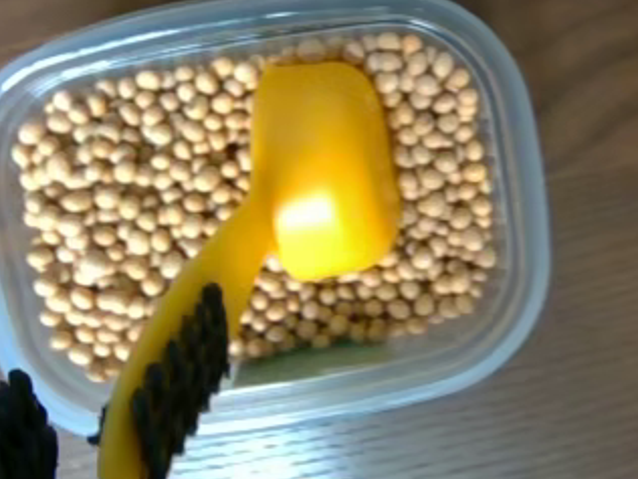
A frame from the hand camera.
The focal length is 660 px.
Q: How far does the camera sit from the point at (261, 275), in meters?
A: 0.201 m.
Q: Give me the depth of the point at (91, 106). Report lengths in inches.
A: 7.3 in.
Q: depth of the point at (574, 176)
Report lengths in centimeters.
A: 24.0 cm.
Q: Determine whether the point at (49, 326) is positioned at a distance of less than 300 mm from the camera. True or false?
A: True.
